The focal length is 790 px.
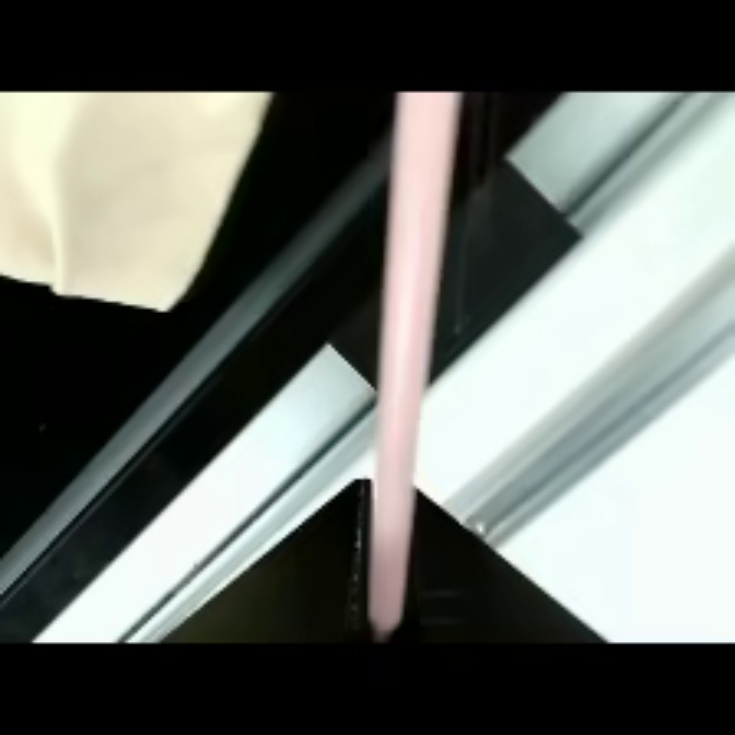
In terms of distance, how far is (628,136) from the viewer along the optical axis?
0.284 metres

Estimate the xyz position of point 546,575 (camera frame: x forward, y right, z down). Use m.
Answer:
(0.336, 0.083, 0.084)

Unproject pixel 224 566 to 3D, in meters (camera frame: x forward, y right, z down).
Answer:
(0.364, -0.059, 0.087)

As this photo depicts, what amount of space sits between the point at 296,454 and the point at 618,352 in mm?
139

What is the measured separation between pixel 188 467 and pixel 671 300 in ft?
0.676

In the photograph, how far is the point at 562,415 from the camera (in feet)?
1.027

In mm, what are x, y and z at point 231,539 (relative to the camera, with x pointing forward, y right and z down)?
(358, -56, 73)

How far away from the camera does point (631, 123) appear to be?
28.3cm

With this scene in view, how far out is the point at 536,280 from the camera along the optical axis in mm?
288

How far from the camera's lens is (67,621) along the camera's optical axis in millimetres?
389

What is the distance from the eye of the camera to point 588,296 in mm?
297

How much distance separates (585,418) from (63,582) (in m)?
0.250

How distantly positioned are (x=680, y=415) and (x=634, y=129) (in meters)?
0.109

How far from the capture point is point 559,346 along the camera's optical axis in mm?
304

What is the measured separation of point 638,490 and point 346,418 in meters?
0.122

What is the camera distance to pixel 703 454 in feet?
1.010

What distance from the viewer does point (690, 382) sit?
0.983 ft

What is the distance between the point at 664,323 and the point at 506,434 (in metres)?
0.074
